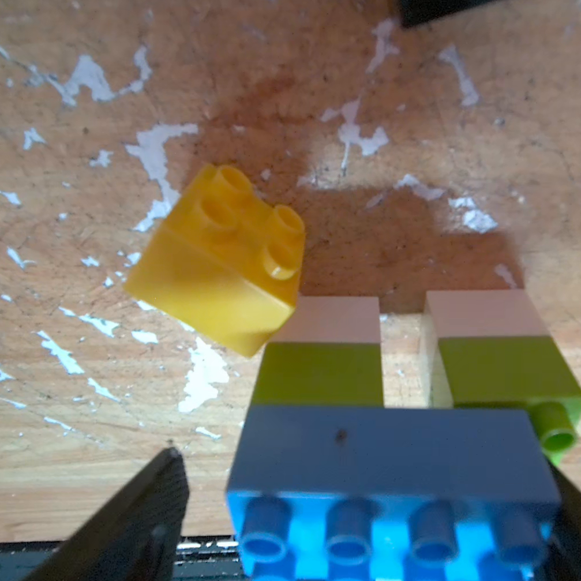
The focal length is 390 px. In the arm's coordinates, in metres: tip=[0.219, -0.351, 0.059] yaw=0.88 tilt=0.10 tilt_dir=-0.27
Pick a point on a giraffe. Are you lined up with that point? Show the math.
Giraffe: pixel (403, 439)
Going straight down, the gripper lands at: (346, 467)
Gap right in the picture ≈ 0.012 m
Gap up in the picture ≈ 0.018 m
Picture right, in the arm's axes = (cos(yaw), sin(yaw)) = (cos(0.88), sin(0.88)) = (0.637, 0.771)
Picture up, in the arm's axes = (-sin(yaw), cos(yaw)) = (-0.771, 0.637)
Move = gap right × picture right + gap up × picture up = 0.012 × (0.637, 0.771) + 0.018 × (-0.771, 0.637) = (-0.006, 0.021) m
Goal = tip + move = (0.219, -0.351) + (-0.006, 0.021) = (0.213, -0.330) m
Distance to move = √((-0.006)² + 0.021²) = 0.022 m
Lined up (within 0.02 m)? 0.022 ≥ 0.02, so no
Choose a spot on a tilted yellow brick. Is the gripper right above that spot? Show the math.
Tilted yellow brick: pixel (218, 265)
Going straight down, the gripper lands at: (346, 467)
Gap right in the picture ≈ -0.025 m
Gap up in the picture ≈ 0.048 m
Picture right, in the arm's axes = (cos(yaw), sin(yaw)) = (cos(0.88), sin(0.88)) = (0.637, 0.771)
Picture up, in the arm's axes = (-sin(yaw), cos(yaw)) = (-0.771, 0.637)
Move = gap right × picture right + gap up × picture up = -0.025 × (0.637, 0.771) + 0.048 × (-0.771, 0.637) = (-0.053, 0.011) m
Goal = tip + move = (0.219, -0.351) + (-0.053, 0.011) = (0.166, -0.340) m
Distance to move = √((-0.053)² + 0.011²) = 0.054 m
Lined up (within 0.02 m)? 0.054 ≥ 0.02, so no
